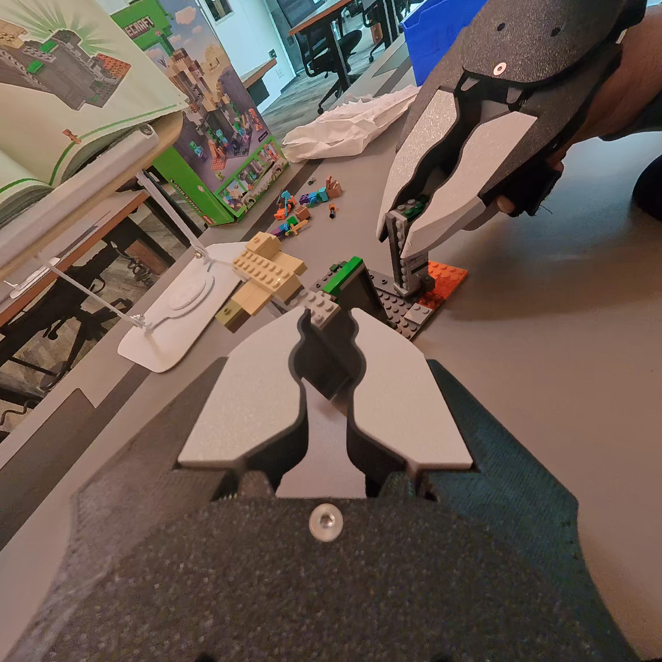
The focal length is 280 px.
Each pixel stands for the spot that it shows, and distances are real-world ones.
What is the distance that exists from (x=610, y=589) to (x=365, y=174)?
0.451 metres

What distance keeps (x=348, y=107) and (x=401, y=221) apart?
46.4 centimetres

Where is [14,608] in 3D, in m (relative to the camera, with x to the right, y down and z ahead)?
(-0.253, 0.222, 0.222)

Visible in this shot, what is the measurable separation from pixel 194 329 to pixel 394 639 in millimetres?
361

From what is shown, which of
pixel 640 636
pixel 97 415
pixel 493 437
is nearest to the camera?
pixel 493 437

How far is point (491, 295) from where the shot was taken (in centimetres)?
21.0

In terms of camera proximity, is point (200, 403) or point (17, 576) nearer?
point (200, 403)

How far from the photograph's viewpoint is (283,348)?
9.8 cm

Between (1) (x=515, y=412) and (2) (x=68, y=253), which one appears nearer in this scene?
(1) (x=515, y=412)

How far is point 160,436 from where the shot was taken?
0.067m

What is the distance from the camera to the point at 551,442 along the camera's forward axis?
145 mm

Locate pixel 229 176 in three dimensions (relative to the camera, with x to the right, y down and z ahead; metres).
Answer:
(-0.176, -0.267, 0.481)

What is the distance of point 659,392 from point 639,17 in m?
0.171

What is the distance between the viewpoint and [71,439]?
0.326 meters

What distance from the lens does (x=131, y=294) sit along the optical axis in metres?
2.461

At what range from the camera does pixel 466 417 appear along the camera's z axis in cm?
7.4

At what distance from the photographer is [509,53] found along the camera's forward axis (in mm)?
144
